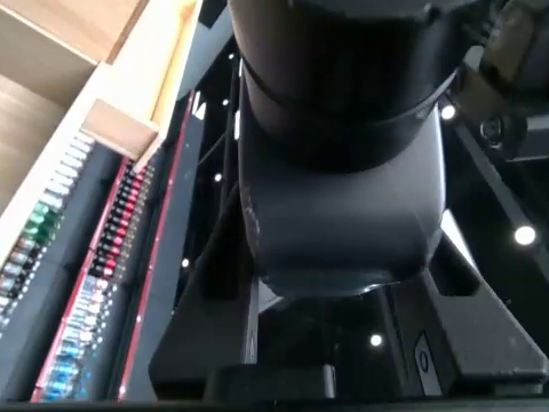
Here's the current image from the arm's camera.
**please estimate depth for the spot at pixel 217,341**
~2.9 inches.

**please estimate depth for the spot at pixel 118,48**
~32.3 inches.

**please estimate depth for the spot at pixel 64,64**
~31.9 inches.

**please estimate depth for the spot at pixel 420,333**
~3.2 inches.

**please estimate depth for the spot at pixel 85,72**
~32.7 inches.

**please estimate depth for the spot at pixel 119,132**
~37.1 inches.

